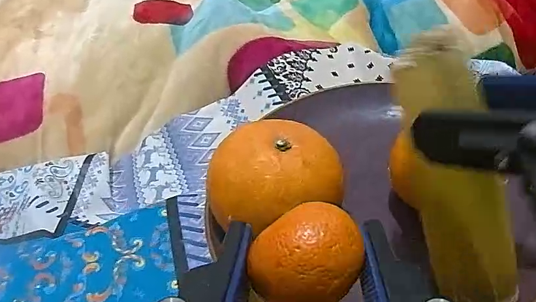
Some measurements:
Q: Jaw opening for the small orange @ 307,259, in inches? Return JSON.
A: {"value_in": 1.3}
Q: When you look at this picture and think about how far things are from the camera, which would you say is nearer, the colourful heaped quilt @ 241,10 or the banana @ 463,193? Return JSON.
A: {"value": "banana"}
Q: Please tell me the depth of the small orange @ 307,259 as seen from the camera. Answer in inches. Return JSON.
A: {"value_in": 3.7}
